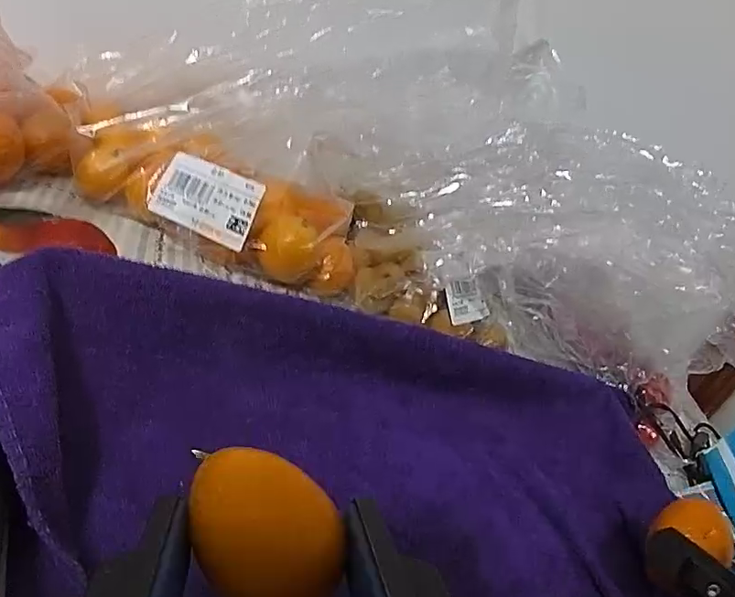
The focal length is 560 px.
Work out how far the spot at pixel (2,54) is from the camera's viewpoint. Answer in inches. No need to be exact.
8 inches
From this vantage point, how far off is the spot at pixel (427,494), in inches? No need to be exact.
9 inches
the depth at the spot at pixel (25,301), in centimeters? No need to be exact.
15 centimeters
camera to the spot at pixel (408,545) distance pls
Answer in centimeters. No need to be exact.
20 centimeters
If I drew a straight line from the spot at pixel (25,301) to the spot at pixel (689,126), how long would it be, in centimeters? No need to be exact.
54 centimeters
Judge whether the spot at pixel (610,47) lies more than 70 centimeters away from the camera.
no
